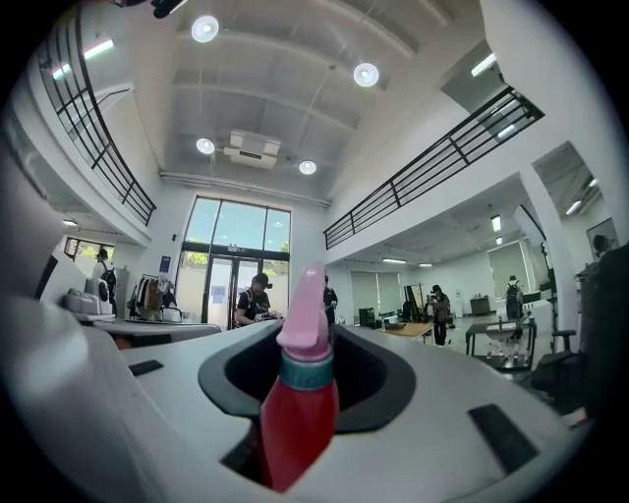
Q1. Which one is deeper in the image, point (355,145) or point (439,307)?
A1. It's point (355,145).

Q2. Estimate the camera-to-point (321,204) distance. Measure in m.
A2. That's 5.61 metres.

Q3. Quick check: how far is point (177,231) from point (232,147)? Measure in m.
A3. Around 3.00 metres.

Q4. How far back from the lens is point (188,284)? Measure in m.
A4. 3.54 metres from the camera.

